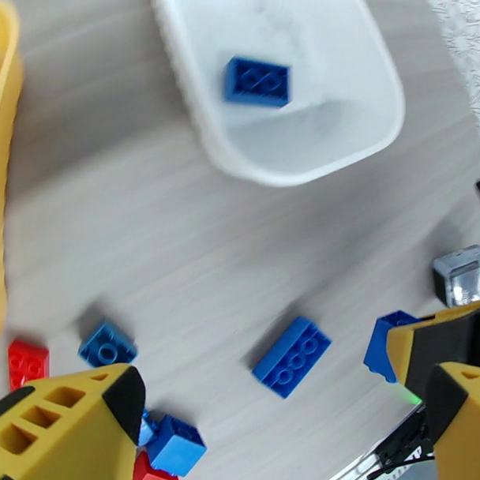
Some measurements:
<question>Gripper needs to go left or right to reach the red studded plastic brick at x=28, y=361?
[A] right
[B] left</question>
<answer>B</answer>
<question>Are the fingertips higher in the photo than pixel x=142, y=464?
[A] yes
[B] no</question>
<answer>A</answer>
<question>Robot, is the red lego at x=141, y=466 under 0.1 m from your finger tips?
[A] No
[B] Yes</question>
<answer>A</answer>
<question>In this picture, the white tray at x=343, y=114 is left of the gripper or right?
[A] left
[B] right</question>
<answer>B</answer>
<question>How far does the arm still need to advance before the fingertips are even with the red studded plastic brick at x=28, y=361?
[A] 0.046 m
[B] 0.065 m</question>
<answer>A</answer>
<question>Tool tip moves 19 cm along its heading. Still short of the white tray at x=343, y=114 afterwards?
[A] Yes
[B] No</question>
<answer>A</answer>
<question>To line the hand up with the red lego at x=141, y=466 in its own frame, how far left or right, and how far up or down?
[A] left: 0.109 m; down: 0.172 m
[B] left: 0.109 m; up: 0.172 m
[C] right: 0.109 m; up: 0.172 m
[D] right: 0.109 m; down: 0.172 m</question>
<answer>A</answer>
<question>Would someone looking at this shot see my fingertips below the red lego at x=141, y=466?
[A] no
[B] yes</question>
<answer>A</answer>
